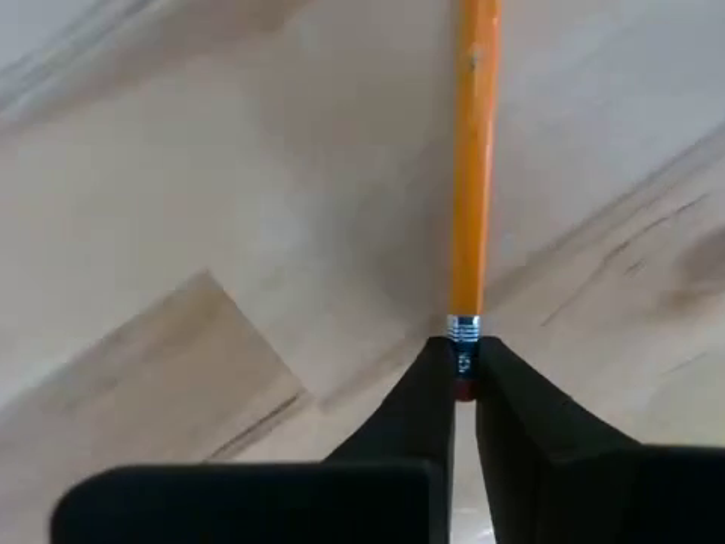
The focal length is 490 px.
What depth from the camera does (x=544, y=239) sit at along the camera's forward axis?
108 mm

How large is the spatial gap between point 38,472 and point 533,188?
131 millimetres

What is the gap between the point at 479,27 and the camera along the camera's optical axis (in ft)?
0.31

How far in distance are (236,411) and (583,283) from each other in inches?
3.41

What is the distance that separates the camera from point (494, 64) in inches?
3.78

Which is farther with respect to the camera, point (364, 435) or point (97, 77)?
point (97, 77)

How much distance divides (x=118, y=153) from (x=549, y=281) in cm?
9.5

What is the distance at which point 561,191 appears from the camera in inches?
4.13

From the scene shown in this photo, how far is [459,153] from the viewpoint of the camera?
0.330ft

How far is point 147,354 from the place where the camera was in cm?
11.4

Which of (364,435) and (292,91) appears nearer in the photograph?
(364,435)

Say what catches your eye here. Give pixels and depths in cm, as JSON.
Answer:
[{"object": "orange pencil", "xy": [473, 151], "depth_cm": 9.9}]

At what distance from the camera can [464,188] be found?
0.334ft

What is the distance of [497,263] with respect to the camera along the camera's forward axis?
0.11 metres

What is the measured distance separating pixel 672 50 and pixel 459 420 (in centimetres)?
8.9

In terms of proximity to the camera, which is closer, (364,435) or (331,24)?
(364,435)

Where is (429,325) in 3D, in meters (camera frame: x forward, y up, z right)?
(0.113, -0.012, 0.016)

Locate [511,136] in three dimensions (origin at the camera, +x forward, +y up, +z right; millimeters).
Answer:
(102, 29, 32)
